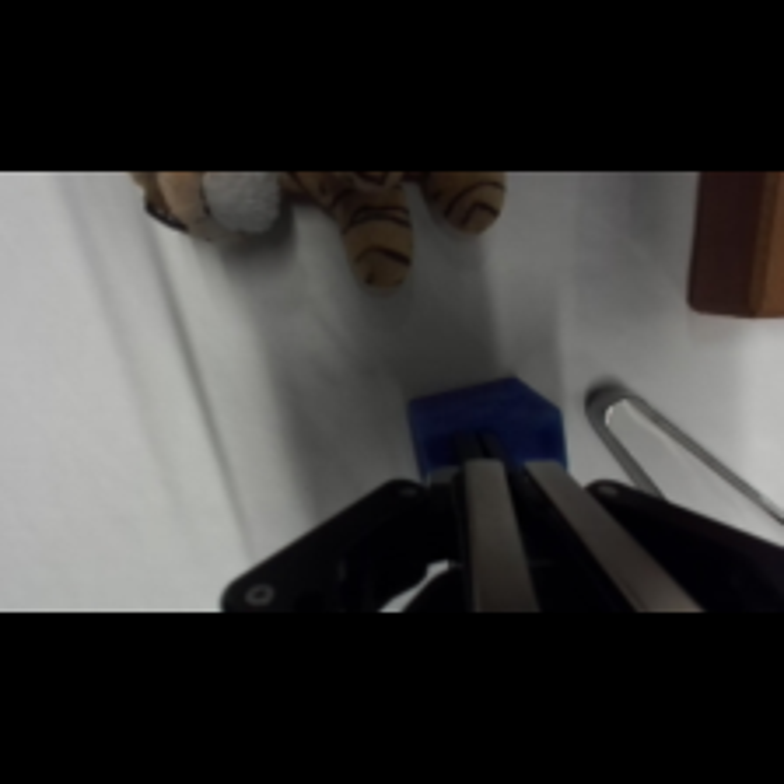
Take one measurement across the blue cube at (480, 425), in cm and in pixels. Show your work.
True span ≈ 5.7 cm
Opposite edges: (412, 431), (562, 419)
Span in pixels = √((562 - 412)² + (431 - 419)²) = 150 px
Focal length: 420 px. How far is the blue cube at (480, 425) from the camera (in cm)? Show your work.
Depth = focal length · true span / span in pixels = 420 · 5.7 / 150 = 16.0 cm
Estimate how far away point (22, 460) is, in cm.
21.1
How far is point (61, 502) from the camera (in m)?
0.218
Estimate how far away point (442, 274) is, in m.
0.196
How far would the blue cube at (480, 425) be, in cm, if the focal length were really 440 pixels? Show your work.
Depth = focal length · true span / span in pixels = 440 · 5.7 / 150 = 16.7 cm
